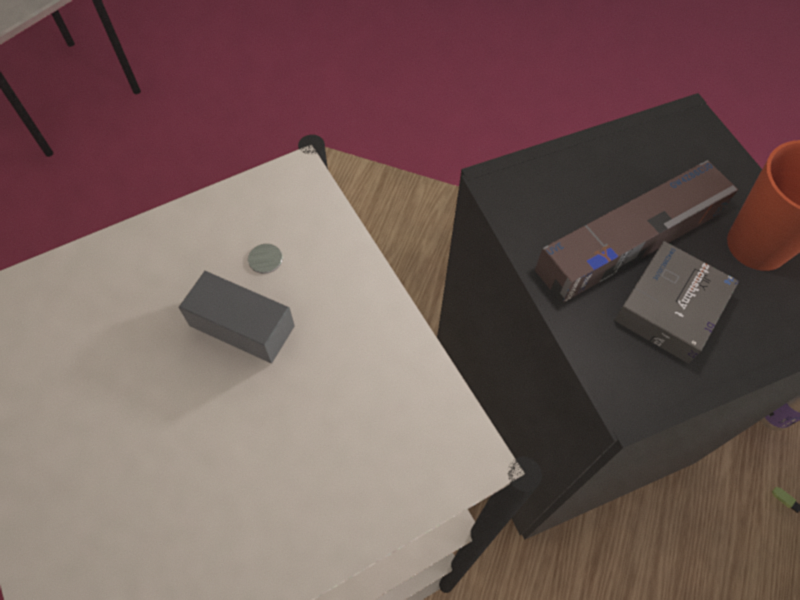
> Tell me how far into the scene the box @ x=677, y=302 sits, measured from the camera.
Options: 251 mm | 164 mm | 384 mm | 588 mm
588 mm
> Less than 800 mm from the camera: is that where the plug @ x=786, y=499 is?
Options: No | Yes
No
> Could you work out the distance between the block @ x=237, y=316 and the surface at x=3, y=200?
Options: 508 mm | 246 mm | 2168 mm | 1050 mm
2168 mm
> Report the depth value at the surface at x=521, y=188.
Options: 682 mm | 1287 mm
682 mm
> Hey, which is nearer the camera, the surface at x=3, y=200 or the block @ x=237, y=316?
Options: the surface at x=3, y=200 | the block @ x=237, y=316
the block @ x=237, y=316
> Find the real distance, not the image one, between the plug @ x=786, y=499 and the box @ x=677, y=302.
Options: 155 mm | 301 mm | 1138 mm | 585 mm
585 mm
> What depth does the camera see the surface at x=581, y=179 at?
Options: 688 mm | 490 mm | 349 mm | 249 mm
688 mm
